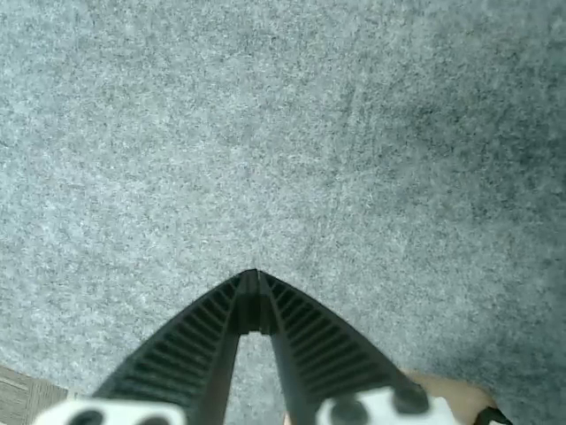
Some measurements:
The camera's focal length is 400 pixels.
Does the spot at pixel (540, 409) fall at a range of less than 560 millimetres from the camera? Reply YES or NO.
YES
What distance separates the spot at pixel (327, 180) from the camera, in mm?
235 millimetres
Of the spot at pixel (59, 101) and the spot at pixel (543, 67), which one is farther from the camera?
the spot at pixel (59, 101)
